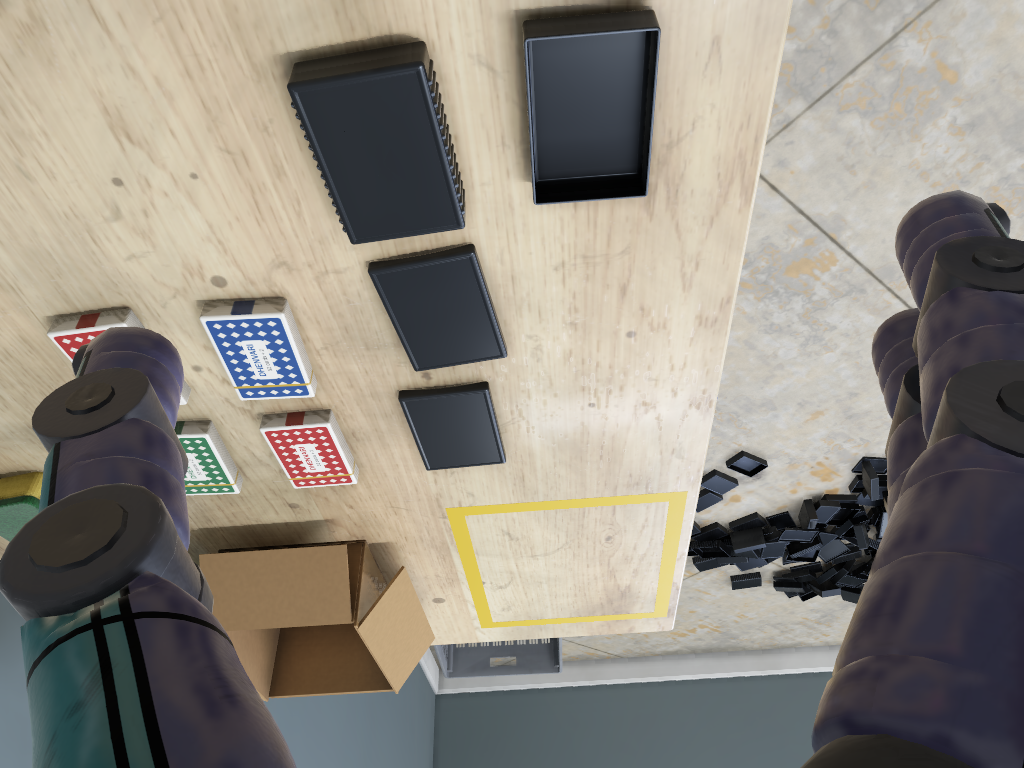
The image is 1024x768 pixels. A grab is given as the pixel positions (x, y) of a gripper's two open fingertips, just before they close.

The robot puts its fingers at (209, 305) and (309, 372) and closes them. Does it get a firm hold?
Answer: No

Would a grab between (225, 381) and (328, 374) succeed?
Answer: Yes

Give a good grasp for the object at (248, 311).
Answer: [[208, 349], [319, 344]]

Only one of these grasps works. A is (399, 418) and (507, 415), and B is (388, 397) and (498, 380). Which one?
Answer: A

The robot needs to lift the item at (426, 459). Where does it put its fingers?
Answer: [[400, 431], [510, 419]]

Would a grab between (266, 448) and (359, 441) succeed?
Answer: Yes

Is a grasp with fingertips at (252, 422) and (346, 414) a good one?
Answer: Yes

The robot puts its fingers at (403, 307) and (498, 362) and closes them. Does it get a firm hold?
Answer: No

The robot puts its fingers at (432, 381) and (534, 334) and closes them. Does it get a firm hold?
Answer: No

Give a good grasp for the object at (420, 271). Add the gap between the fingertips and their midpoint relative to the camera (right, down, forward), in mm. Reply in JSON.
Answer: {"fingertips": [[378, 320], [507, 298]], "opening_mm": 90, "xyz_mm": [-47, -50, 511]}

